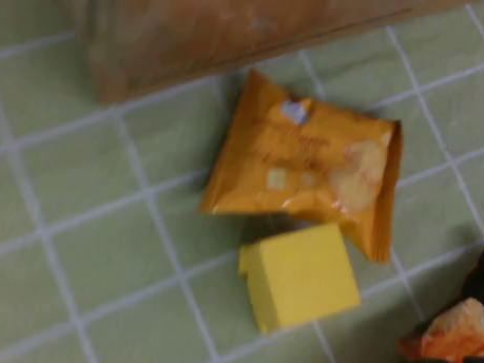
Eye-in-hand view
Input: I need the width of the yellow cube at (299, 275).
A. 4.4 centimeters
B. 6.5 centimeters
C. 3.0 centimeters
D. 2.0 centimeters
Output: A.
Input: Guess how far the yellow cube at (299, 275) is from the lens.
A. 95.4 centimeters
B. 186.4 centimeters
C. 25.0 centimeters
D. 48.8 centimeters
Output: C.
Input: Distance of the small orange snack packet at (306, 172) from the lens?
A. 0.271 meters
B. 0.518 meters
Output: A.
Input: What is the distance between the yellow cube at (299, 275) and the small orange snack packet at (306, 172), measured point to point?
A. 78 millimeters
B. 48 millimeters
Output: B.
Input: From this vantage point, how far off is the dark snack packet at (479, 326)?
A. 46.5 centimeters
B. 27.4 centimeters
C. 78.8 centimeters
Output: B.
